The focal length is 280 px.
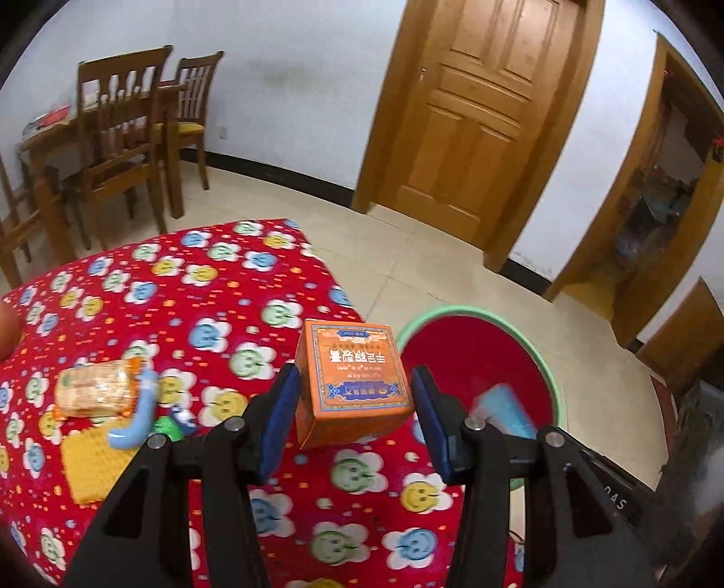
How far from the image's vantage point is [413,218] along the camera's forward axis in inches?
69.05

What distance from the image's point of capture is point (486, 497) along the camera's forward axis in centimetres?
4.6

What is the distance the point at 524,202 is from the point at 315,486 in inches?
61.12

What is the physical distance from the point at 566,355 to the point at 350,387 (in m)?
1.55

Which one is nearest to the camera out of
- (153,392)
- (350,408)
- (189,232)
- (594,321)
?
(350,408)

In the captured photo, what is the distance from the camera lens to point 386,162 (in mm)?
1564

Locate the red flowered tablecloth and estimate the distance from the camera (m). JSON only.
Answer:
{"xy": [204, 290], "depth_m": 0.258}

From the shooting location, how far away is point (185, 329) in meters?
0.22

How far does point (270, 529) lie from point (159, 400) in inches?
4.99

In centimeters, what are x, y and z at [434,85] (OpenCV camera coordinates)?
(42.9, -120.9, 118.8)

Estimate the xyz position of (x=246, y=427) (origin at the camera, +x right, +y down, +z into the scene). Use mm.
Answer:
(-33, 38, 72)

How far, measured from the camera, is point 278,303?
27.0cm

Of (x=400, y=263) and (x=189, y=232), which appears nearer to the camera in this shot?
(x=189, y=232)

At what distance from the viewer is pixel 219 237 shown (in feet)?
1.06

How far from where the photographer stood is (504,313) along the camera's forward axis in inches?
50.67

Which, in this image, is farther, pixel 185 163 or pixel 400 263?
pixel 185 163

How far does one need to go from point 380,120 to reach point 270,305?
4.553 ft

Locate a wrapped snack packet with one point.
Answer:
(95, 394)

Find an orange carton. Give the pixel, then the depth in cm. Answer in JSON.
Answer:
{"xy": [358, 380], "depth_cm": 10.9}

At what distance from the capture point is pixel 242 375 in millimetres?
204
